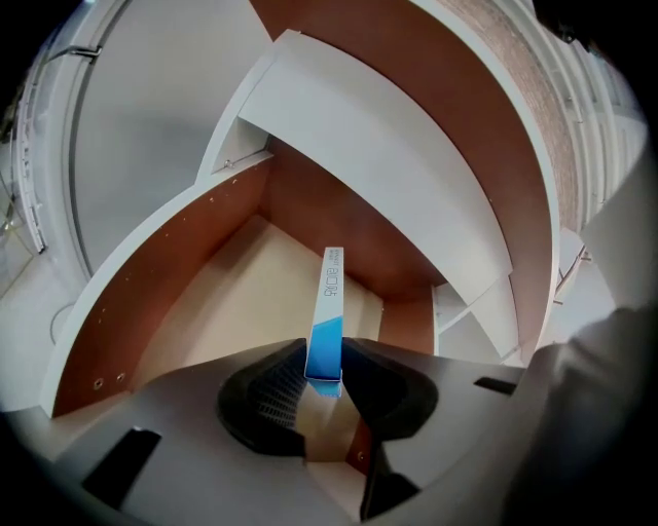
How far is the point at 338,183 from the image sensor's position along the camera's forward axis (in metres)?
0.157

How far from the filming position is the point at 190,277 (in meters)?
0.144

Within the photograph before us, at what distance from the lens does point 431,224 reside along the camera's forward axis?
0.107 metres

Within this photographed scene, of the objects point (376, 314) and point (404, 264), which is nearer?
point (404, 264)

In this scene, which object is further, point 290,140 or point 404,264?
point 404,264

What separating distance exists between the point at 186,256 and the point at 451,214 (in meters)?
0.228

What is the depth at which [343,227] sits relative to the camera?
199 mm

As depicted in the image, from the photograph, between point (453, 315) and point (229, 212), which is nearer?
point (229, 212)

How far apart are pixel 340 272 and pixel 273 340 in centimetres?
12.0

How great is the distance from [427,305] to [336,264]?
0.519 ft

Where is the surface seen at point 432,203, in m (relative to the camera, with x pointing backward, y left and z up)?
(-0.098, -0.078, 0.045)

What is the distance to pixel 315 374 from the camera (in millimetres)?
92

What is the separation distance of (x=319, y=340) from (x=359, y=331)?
15.3cm

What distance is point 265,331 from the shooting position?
0.174 metres

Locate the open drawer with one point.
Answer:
(176, 293)

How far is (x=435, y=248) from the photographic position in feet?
0.387

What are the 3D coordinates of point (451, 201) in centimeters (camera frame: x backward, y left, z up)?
(-9.4, -9.4, 4.7)

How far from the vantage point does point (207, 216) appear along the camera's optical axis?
0.364ft
